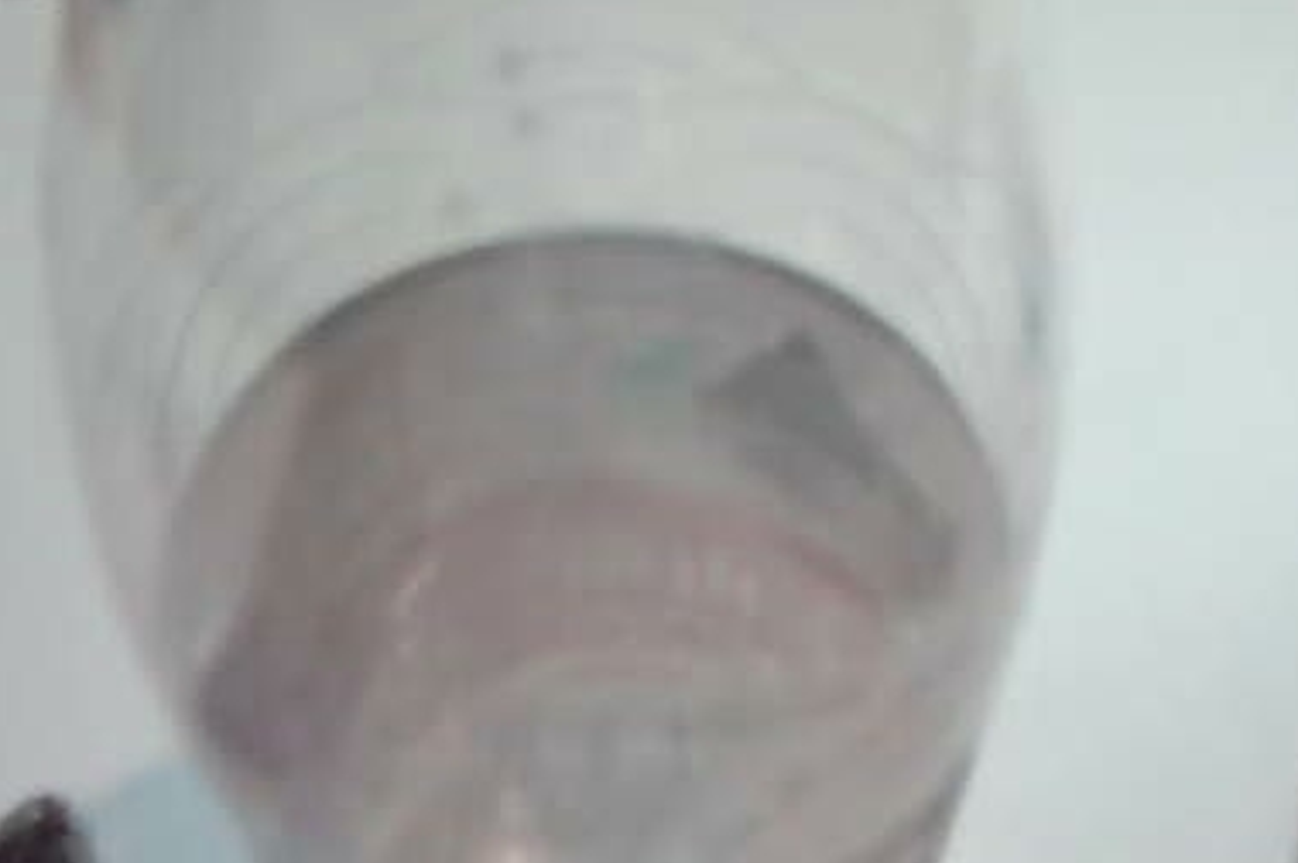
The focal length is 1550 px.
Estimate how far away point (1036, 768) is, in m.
0.249
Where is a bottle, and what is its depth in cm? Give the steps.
Pixel: (563, 371)
Endpoints: (46, 232), (1046, 232)
Span in pixels = 1046 − 46 = 1000 px
Actual span ≈ 20.4 cm
Distance = focal length × actual span / span in pixels = 1550 × 20.4 / 1000 = 31.6 cm
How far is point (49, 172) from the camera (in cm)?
32.4
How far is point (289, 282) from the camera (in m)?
0.308
